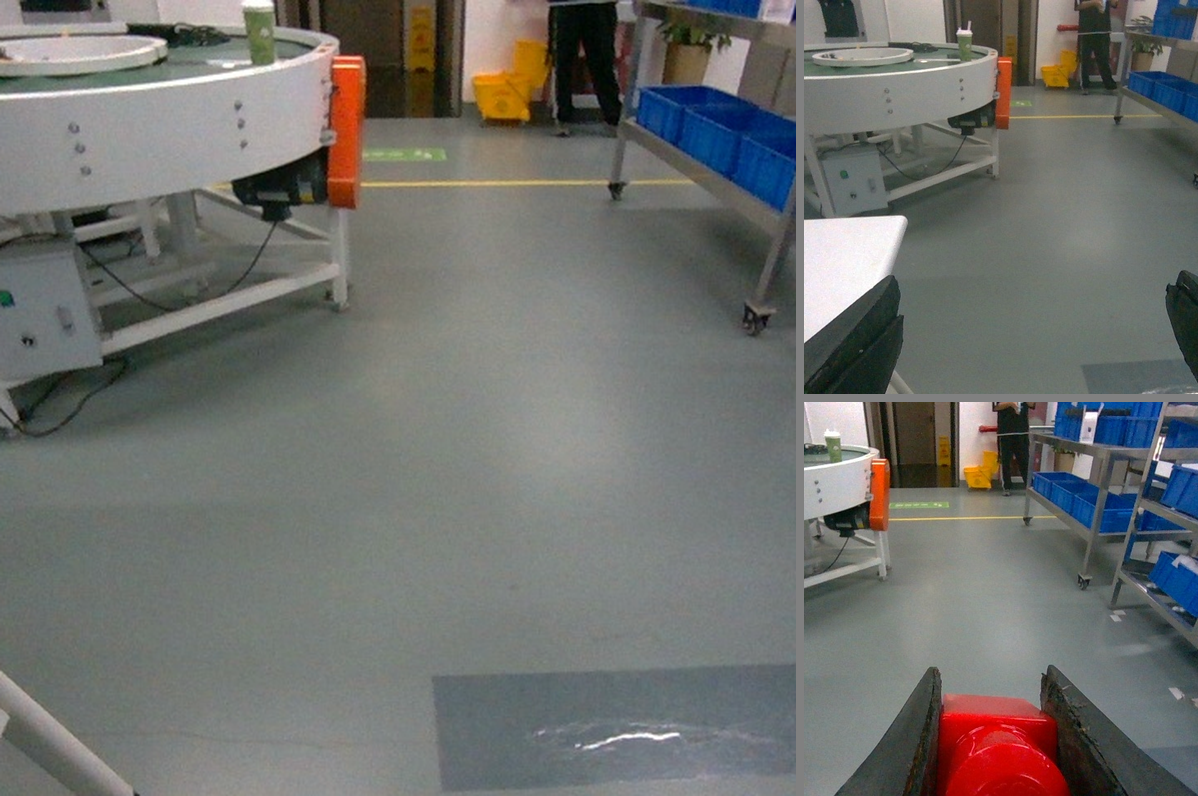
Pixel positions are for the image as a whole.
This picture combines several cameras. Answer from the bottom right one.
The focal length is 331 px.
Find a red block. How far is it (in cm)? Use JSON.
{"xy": [997, 750], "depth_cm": 7.1}
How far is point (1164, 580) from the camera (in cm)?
176.0
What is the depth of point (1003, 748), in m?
0.072
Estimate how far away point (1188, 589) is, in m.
1.601
